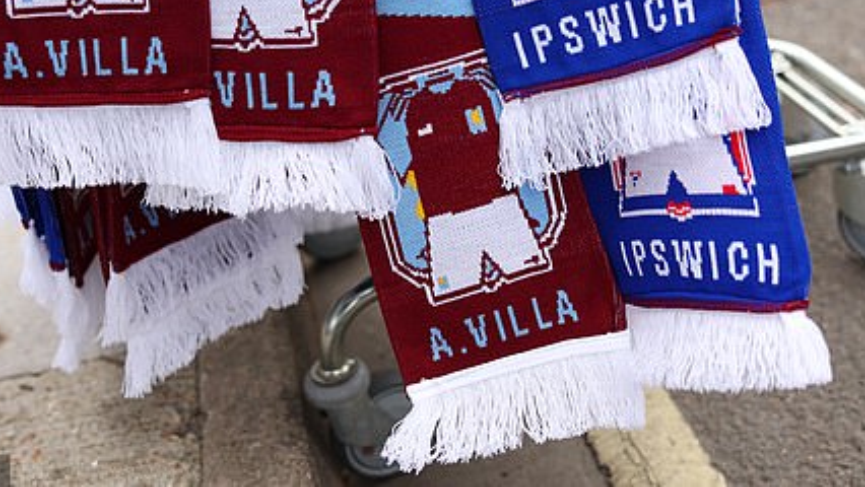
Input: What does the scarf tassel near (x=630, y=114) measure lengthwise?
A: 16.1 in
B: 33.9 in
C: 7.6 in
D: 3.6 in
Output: C
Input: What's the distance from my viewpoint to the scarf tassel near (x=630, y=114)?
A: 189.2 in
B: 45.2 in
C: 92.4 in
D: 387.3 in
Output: B
